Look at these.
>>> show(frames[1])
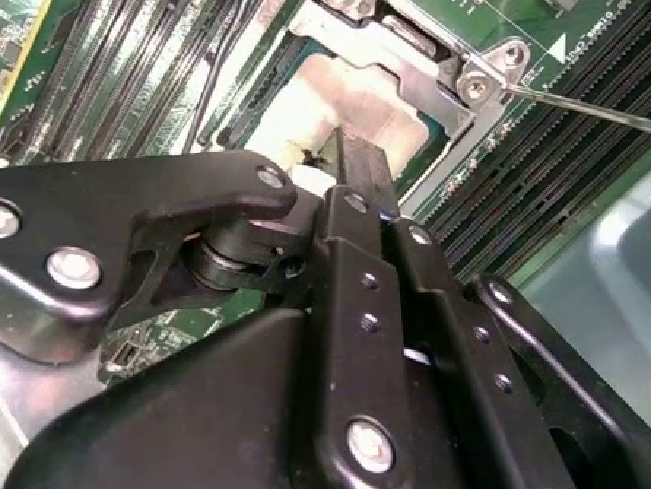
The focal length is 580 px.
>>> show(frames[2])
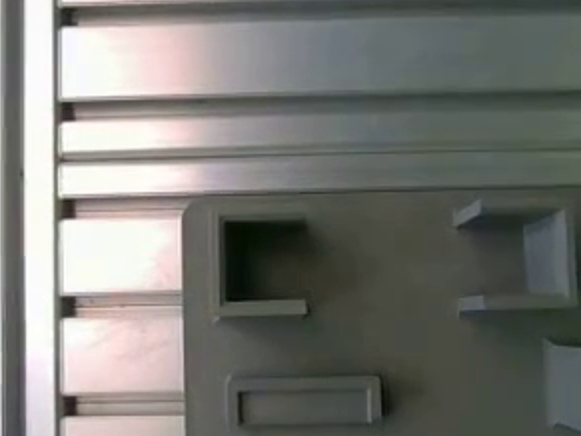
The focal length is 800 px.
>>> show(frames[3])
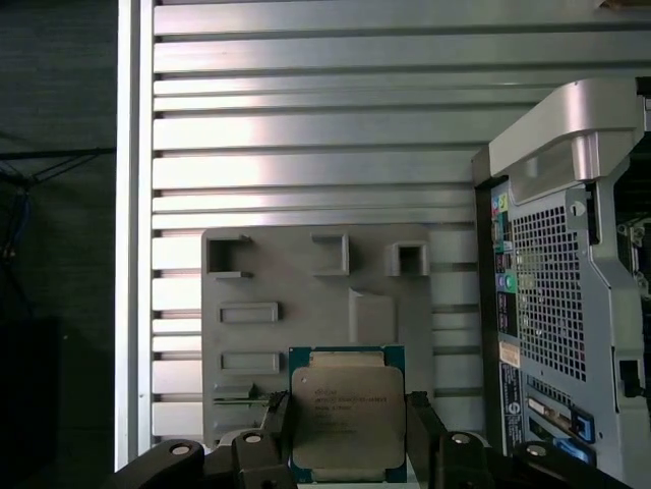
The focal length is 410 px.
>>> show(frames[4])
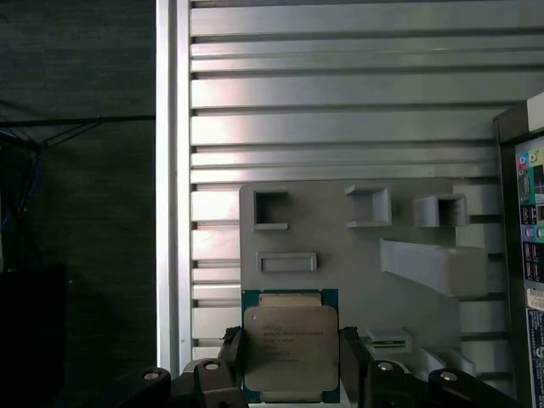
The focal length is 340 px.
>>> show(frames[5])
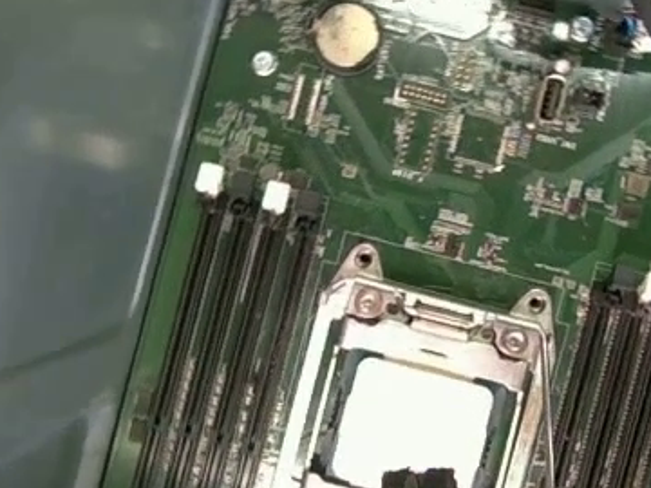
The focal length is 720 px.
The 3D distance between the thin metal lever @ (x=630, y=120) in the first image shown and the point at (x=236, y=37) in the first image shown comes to 98 millimetres.
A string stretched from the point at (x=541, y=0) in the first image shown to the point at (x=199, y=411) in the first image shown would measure 140 millimetres.
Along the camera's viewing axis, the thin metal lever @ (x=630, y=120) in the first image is 122 millimetres out.
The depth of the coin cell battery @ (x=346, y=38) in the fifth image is 220 millimetres.
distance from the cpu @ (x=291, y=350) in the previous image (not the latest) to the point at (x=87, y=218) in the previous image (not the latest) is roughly 1227 millimetres
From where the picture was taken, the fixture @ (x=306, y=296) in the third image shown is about 384 millimetres away.
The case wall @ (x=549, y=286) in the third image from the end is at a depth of 281 millimetres.
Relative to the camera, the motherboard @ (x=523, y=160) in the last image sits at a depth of 222 millimetres.
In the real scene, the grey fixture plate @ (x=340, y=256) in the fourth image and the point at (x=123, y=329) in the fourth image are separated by 1070 millimetres, point to point.
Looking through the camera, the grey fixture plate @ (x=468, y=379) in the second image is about 308 millimetres away.
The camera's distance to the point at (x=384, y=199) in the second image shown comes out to 317 millimetres.
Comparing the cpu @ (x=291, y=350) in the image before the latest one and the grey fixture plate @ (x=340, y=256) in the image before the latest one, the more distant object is the grey fixture plate.
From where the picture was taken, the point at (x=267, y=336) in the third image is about 382 millimetres away.
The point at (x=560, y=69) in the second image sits 330 millimetres from the camera.
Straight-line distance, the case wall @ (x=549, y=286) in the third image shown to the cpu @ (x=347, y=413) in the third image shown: 200 millimetres.
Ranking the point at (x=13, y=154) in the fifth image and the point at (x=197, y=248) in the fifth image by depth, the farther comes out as the point at (x=197, y=248) in the fifth image.
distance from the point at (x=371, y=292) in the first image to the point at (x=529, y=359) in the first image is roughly 38 millimetres
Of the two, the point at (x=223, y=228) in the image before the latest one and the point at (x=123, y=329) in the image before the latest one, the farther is the point at (x=123, y=329) in the image before the latest one.
